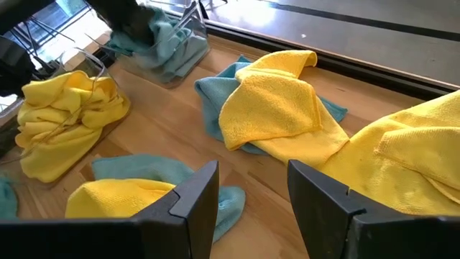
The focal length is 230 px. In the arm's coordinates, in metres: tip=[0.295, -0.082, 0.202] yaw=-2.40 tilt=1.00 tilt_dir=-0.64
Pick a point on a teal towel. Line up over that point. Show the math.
Teal towel: pixel (144, 166)
Going straight down, the gripper lands at: (294, 243)
Offset right in the picture ≈ -0.212 m
Offset up in the picture ≈ 0.115 m
Picture right, in the arm's axes = (cos(yaw), sin(yaw)) = (cos(-2.40), sin(-2.40)) = (-0.737, -0.675)
Picture up, in the arm's axes = (-sin(yaw), cos(yaw)) = (0.675, -0.737)
Move = offset right · picture right + offset up · picture up = -0.212 · (-0.737, -0.675) + 0.115 · (0.675, -0.737) = (0.234, 0.058) m
New position = tip + move = (0.295, -0.082) + (0.234, 0.058) = (0.529, -0.024) m
Length of the move = √(0.234² + 0.058²) = 0.241 m
Lined up before moving (within 0.02 m)? 0.241 ≥ 0.02, so no
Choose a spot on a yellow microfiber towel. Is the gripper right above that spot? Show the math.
Yellow microfiber towel: pixel (108, 198)
Going straight down, the gripper lands at: (294, 243)
Offset right in the picture ≈ -0.222 m
Offset up in the picture ≈ 0.051 m
Picture right, in the arm's axes = (cos(yaw), sin(yaw)) = (cos(-2.40), sin(-2.40)) = (-0.737, -0.675)
Picture up, in the arm's axes = (-sin(yaw), cos(yaw)) = (0.675, -0.737)
Move = offset right · picture right + offset up · picture up = -0.222 · (-0.737, -0.675) + 0.051 · (0.675, -0.737) = (0.198, 0.112) m
New position = tip + move = (0.295, -0.082) + (0.198, 0.112) = (0.493, 0.030) m
Length of the move = √(0.198² + 0.112²) = 0.227 m
Lined up (within 0.02 m)? 0.227 ≥ 0.02, so no
